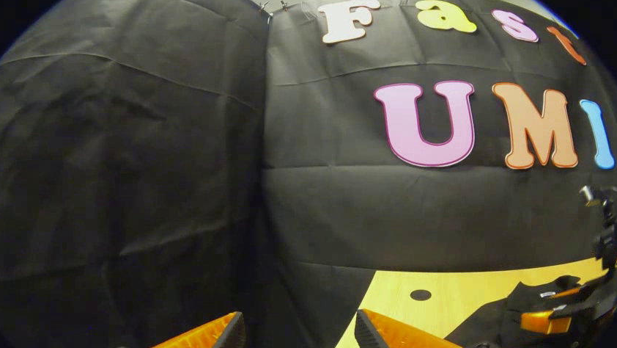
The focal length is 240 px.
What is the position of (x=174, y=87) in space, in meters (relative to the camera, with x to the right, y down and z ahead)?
(-0.283, -0.227, 0.413)

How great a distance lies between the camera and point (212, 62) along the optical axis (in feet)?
1.737

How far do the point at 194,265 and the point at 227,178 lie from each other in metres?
0.262

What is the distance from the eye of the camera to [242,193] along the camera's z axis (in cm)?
65.2

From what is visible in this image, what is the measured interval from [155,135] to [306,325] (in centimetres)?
91.4

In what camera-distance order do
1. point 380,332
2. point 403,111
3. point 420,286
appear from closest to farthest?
point 380,332, point 420,286, point 403,111

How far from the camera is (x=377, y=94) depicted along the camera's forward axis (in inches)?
26.91

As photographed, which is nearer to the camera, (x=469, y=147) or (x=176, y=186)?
(x=176, y=186)

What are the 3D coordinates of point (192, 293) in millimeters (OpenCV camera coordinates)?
(-249, 282, 388)

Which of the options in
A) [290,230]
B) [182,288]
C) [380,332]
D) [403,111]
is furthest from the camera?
[290,230]

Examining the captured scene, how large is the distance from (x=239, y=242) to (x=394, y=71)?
767 millimetres

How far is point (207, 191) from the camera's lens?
49.7cm

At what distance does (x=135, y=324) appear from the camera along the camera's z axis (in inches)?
9.27

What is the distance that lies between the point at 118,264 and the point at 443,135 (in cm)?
83.4

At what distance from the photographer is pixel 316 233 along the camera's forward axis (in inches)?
28.90

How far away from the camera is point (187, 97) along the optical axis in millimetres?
453

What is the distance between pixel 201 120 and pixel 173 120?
0.087 metres

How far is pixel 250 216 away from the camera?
2.270 feet

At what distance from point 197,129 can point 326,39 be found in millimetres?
653

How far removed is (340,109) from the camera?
0.738 metres

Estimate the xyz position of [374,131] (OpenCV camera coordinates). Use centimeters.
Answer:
(20.3, -15.1, 68.4)

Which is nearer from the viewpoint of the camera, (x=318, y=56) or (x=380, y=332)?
(x=380, y=332)

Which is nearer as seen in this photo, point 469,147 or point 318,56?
point 469,147
